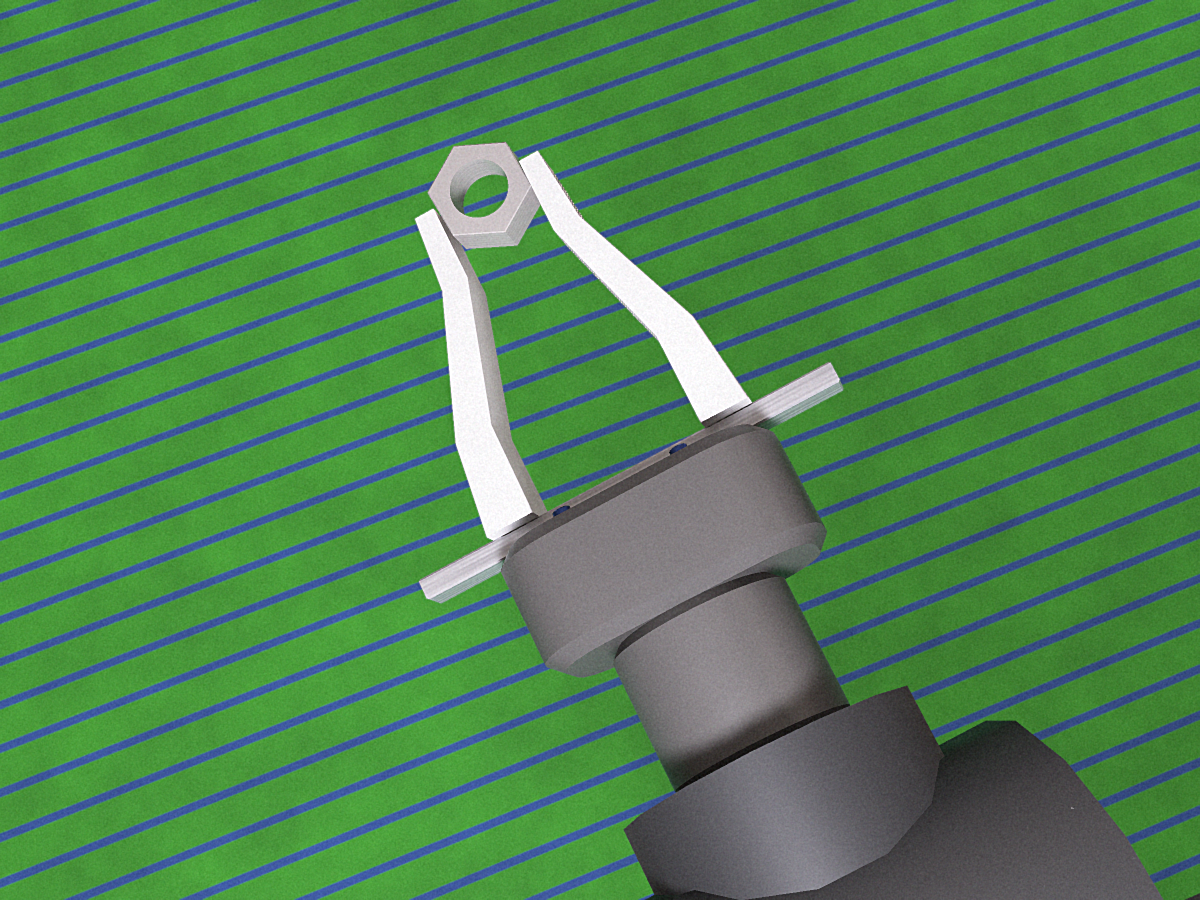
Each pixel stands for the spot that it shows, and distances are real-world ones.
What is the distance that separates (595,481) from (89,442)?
0.392m

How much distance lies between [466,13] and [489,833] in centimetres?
68.5

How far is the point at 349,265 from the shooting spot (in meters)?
1.608

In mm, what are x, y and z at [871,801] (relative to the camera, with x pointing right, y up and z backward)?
(64, -82, -472)

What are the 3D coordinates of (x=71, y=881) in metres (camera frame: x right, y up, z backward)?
(-0.379, -0.309, -1.442)

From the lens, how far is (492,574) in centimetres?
54.1

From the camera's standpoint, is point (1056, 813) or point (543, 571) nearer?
point (1056, 813)

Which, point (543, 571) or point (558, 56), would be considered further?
point (558, 56)

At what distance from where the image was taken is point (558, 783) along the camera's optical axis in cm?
147.1

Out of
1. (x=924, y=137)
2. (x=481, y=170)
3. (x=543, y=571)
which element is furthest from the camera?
(x=924, y=137)

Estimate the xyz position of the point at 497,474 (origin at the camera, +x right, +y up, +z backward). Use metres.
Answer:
(-0.027, -0.006, -0.529)

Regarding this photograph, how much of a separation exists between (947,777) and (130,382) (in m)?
1.183

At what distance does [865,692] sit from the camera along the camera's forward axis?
1.498 metres

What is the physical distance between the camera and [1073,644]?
1.513 meters

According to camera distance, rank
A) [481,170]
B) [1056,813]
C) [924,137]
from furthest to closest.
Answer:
[924,137], [481,170], [1056,813]

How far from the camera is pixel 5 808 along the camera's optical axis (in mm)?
1458

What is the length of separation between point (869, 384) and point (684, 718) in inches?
43.56

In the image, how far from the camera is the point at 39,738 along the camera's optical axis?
58.11 inches

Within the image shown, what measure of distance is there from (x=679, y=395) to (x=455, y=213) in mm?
1030

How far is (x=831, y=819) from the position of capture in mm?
469

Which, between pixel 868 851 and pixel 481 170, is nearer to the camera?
pixel 868 851

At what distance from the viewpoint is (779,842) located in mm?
469

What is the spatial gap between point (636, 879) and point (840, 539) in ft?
0.989
